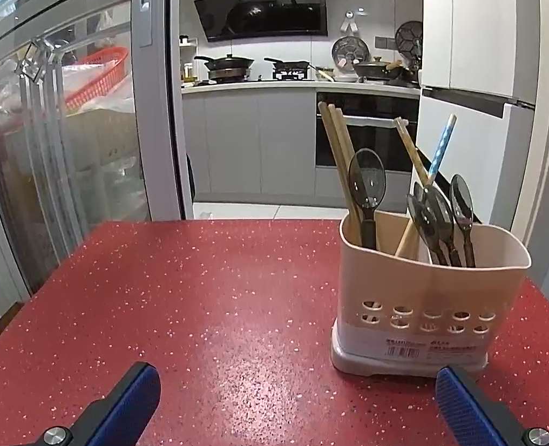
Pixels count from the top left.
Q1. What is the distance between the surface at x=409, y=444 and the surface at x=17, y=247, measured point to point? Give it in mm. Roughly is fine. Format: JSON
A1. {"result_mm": 1103}

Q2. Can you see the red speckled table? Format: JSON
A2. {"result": true}

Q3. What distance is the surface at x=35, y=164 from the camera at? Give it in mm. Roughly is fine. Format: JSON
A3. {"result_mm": 658}

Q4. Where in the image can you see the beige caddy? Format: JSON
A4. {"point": [429, 300]}

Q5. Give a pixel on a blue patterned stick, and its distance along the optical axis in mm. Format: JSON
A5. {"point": [441, 149], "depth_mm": 287}

